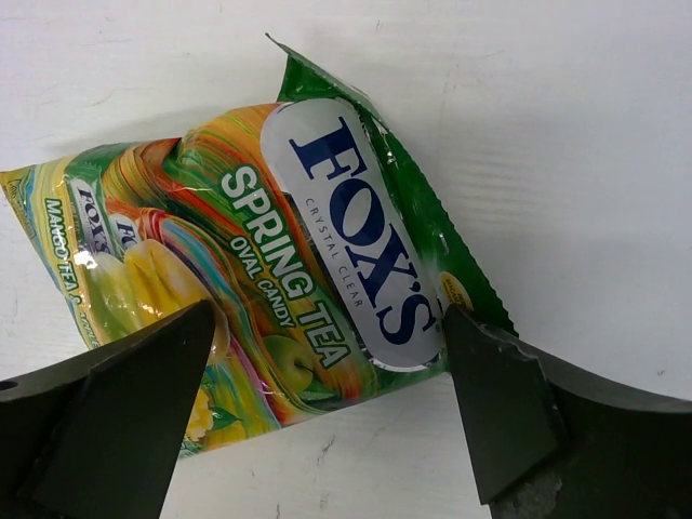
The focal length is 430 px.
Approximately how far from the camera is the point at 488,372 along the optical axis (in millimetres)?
111

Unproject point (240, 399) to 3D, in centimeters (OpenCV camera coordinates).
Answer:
(-3.9, 4.9, 15.5)

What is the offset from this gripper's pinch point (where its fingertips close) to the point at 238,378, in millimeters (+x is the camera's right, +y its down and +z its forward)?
(-32, 24, 1)

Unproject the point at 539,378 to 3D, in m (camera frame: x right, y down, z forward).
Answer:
(0.038, 0.022, 0.083)

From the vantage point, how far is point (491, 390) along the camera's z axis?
4.25 inches

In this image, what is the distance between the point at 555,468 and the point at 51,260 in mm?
164

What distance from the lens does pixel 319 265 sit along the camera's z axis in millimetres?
131

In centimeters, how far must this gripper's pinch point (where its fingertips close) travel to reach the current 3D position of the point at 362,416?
5.4

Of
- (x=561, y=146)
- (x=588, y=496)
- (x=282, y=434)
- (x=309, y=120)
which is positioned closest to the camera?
(x=588, y=496)

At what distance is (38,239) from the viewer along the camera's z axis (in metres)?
0.148

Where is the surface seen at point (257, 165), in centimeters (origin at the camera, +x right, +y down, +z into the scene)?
(-2.6, -2.9, 12.4)

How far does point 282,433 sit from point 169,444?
2.82 inches

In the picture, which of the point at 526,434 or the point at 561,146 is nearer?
the point at 526,434

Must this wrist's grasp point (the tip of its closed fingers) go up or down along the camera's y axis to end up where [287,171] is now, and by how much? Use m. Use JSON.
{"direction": "up", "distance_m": 0.044}

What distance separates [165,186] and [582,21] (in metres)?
0.145

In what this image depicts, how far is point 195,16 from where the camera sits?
0.520ft

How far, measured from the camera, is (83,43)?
167 mm

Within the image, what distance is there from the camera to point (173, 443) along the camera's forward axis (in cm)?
12.0

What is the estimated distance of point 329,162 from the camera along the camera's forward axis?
124 millimetres

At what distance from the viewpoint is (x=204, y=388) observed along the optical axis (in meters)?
0.155

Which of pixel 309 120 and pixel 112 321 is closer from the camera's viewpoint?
pixel 309 120

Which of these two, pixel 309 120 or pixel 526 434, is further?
pixel 309 120

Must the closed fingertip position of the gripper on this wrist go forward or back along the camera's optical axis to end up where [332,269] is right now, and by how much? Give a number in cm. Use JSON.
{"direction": "back", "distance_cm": 1.8}

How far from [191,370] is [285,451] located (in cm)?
7.3

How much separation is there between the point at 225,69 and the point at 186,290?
8.6 centimetres

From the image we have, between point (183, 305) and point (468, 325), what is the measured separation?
0.301 feet

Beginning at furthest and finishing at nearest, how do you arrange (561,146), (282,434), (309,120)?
(282,434) > (561,146) > (309,120)
